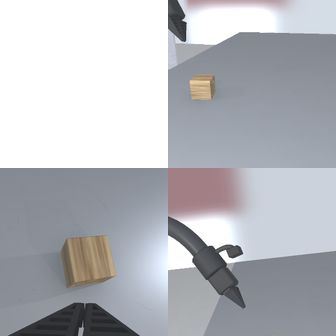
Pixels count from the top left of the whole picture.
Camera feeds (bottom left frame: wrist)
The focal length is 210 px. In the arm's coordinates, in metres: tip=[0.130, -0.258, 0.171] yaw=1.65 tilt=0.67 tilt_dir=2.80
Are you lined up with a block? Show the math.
Block: at (87, 260)
Going straight down, the gripper lands at: (58, 312)
Offset right in the image ≈ 0.023 m
Offset up in the image ≈ 0.057 m
Image right, in the arm's axes = (cos(yaw), sin(yaw)) = (cos(1.65), sin(1.65)) = (-0.079, 0.997)
Image up, in the arm's axes = (-sin(yaw), cos(yaw)) = (-0.997, -0.079)
Move = offset right × image right + offset up × image up = 0.023 × (-0.079, 0.997) + 0.057 × (-0.997, -0.079) = (-0.059, 0.018) m
Goal = tip + move = (0.130, -0.258) + (-0.059, 0.018) = (0.071, -0.240) m
Length of the move = √((-0.059)² + 0.018²) = 0.062 m
Lined up (within 0.02 m)? 0.062 ≥ 0.02, so no
